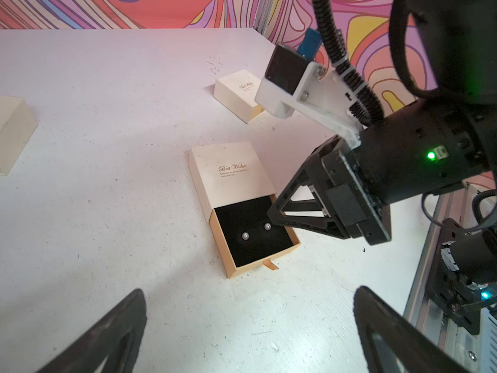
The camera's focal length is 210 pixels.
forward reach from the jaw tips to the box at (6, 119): 156 millimetres
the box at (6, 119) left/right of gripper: left
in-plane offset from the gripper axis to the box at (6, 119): left: 246 millimetres, up: 46 millimetres
